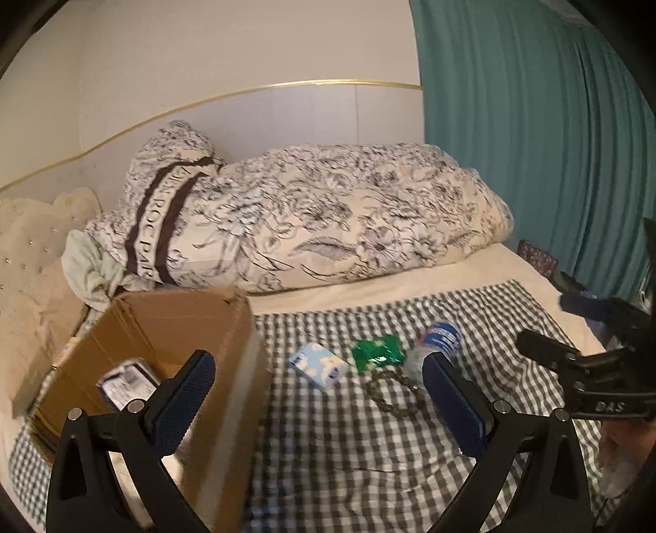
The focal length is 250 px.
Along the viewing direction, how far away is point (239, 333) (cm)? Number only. 24.3
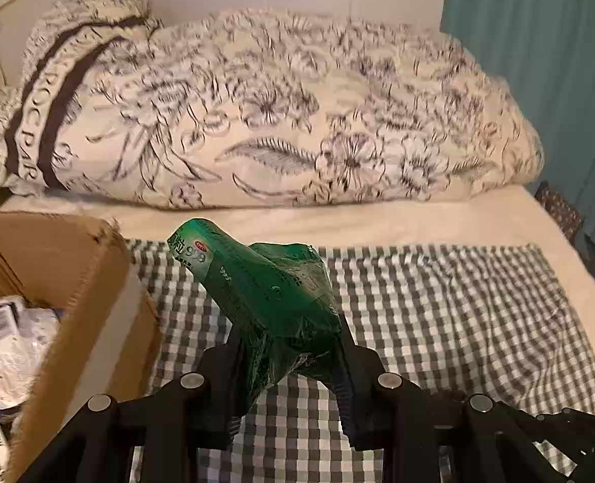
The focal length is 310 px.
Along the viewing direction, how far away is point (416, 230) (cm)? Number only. 44.3
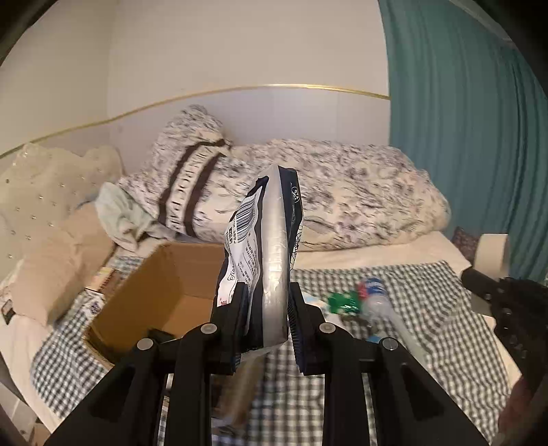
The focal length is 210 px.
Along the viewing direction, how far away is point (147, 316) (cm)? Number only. 33.7
